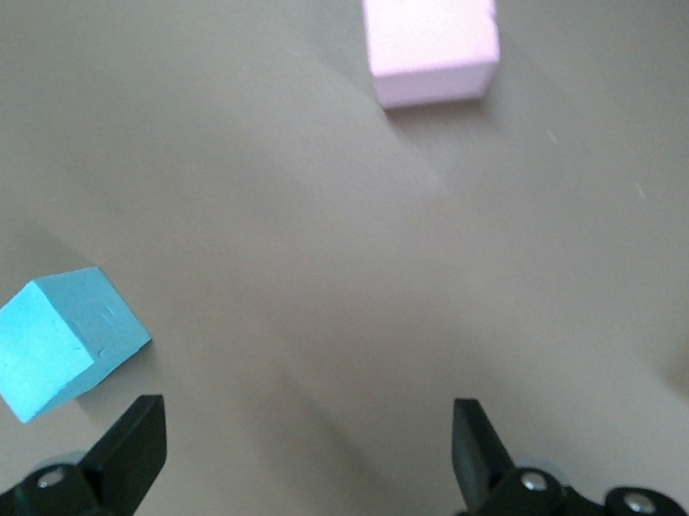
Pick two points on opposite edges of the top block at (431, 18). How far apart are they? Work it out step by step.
Physical size ≈ 6.0 cm
Edge pixels: (366, 26), (494, 11)
Apparent size = √((494 - 366)² + (26 - 11)²) = 129 px
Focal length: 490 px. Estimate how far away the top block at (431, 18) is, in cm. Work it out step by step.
Depth = focal length · physical size / apparent size = 490 · 6.0 / 129 = 22.8 cm
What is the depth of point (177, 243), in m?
0.32
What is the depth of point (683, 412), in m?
0.28
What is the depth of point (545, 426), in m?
0.29
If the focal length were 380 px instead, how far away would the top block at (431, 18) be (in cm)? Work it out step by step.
Depth = focal length · physical size / apparent size = 380 · 6.0 / 129 = 17.7 cm
